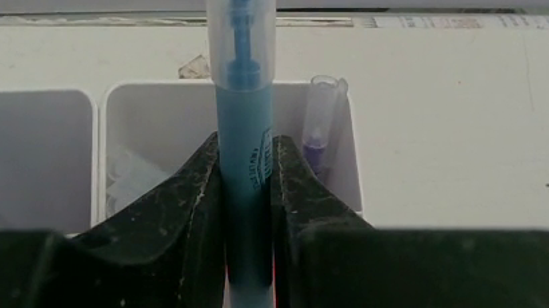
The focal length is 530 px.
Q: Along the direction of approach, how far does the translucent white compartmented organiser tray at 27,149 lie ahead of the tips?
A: Around 27 millimeters
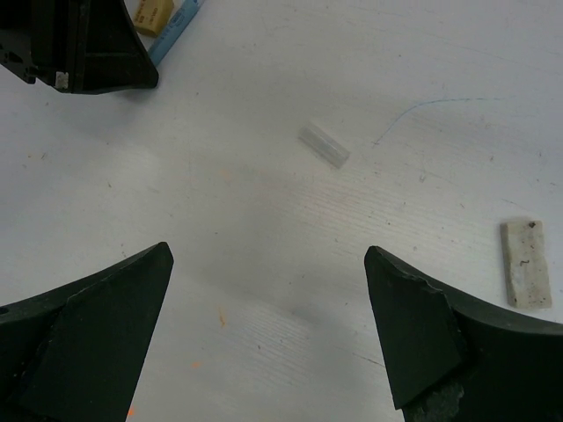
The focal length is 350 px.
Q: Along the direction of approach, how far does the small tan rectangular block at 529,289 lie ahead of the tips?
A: Around 17 millimeters
